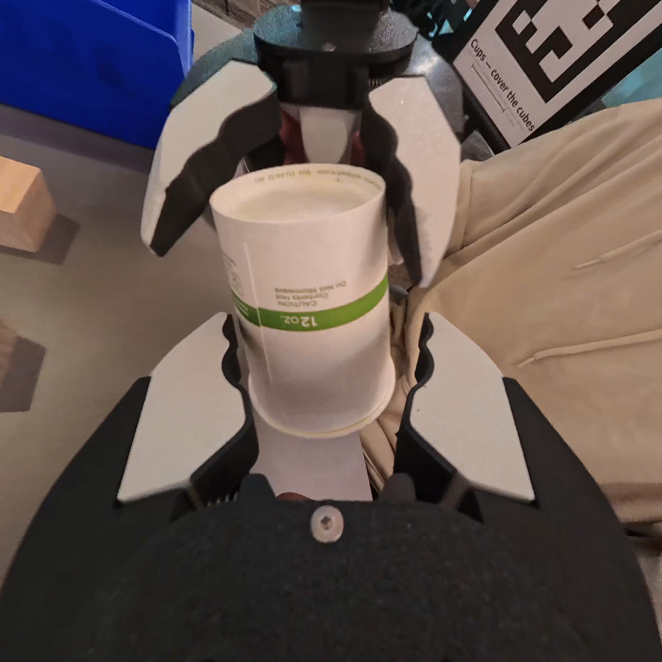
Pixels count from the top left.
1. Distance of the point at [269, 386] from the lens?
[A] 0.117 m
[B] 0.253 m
A
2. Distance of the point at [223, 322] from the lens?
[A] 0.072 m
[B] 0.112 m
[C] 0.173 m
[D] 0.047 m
B
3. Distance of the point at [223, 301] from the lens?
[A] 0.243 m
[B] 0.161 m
A
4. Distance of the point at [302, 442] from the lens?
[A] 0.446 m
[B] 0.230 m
B
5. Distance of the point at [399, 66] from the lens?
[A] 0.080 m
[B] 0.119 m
B
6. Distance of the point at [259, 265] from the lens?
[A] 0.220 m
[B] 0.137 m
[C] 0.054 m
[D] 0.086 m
D
